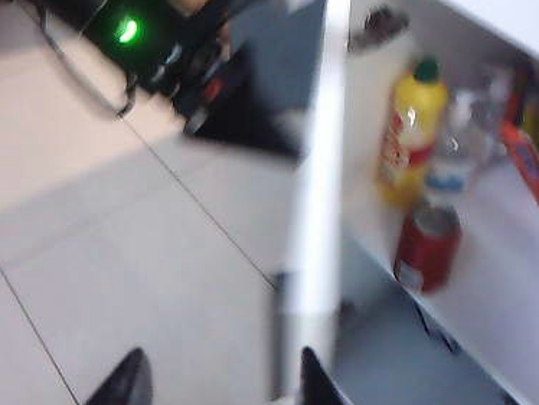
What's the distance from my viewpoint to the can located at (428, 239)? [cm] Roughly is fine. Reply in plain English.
The range from the camera to the can located at (428, 239) is 72 cm.
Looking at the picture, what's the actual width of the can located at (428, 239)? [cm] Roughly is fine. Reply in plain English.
The span of the can located at (428, 239) from edge to edge is 6 cm.
